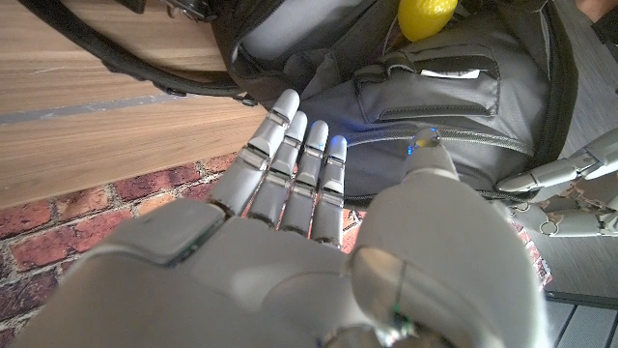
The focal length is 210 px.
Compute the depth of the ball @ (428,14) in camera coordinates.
Around 24.3 centimeters
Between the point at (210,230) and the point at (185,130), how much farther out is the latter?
Around 36.2 centimeters
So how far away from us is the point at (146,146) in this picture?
Around 41.9 centimeters
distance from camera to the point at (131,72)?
Around 23.2 centimeters
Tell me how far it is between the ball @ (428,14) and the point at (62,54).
Around 39.5 centimeters
